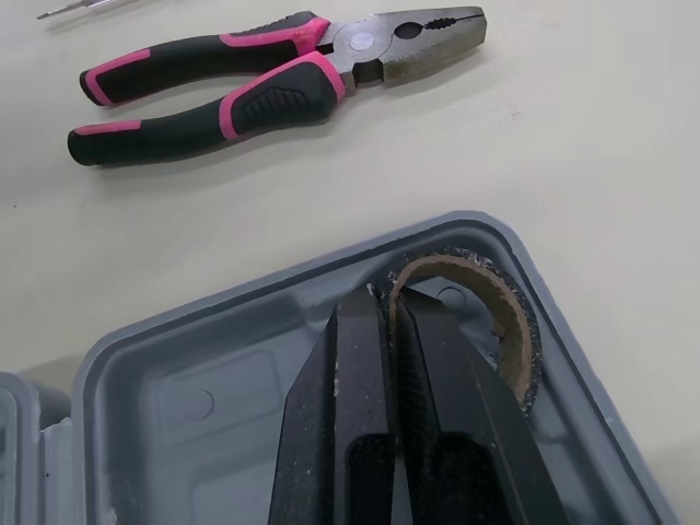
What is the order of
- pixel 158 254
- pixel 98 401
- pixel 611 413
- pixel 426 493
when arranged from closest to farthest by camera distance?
pixel 426 493 → pixel 611 413 → pixel 98 401 → pixel 158 254

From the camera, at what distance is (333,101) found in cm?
15.1

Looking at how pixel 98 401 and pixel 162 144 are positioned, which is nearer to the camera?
pixel 98 401

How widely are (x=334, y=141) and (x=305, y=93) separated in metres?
0.02

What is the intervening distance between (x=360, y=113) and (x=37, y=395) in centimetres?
13.5

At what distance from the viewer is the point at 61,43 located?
21.1 centimetres

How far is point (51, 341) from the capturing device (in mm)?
140

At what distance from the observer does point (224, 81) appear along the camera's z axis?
17.3 cm

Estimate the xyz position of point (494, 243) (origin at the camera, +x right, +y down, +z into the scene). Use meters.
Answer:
(0.037, -0.006, 0.109)

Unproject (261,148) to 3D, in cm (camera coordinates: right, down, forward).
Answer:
(-3.3, -4.4, 15.9)

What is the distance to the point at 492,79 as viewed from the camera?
0.517ft

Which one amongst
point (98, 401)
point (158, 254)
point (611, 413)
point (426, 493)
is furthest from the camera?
point (158, 254)

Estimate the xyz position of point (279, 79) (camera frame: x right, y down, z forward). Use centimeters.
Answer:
(-2.5, -6.5, 14.7)

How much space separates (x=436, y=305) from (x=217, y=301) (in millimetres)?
59

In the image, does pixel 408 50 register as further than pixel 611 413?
Yes

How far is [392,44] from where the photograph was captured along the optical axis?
152mm

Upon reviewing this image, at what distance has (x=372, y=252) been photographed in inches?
4.40

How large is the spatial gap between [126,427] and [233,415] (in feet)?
0.09

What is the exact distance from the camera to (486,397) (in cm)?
6.3

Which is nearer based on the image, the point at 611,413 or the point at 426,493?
the point at 426,493

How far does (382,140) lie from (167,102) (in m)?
0.09

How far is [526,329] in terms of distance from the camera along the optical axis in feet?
0.32

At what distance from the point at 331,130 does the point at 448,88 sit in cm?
4.6
